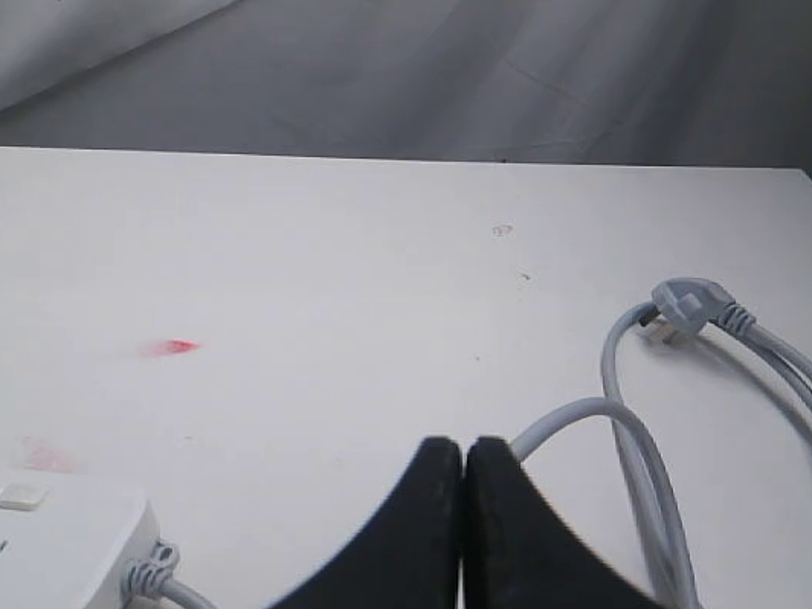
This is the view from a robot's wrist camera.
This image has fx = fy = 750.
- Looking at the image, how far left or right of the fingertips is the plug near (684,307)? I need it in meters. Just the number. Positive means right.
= 0.135
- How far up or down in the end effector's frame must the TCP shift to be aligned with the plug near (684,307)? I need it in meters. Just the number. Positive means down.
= 0.069
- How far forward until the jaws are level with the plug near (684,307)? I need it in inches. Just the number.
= 12.0
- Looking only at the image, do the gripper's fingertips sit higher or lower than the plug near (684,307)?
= lower
